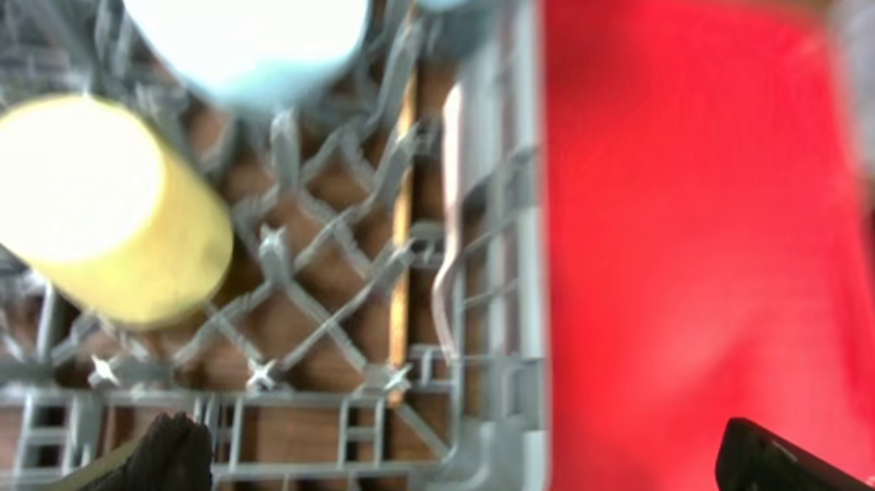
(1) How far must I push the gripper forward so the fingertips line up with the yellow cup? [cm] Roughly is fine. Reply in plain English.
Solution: The yellow cup lies ahead of the gripper tips, along the gripper axis, by 9 centimeters.
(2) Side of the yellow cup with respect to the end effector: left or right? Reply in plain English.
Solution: To center on the yellow cup, the arm must translate left.
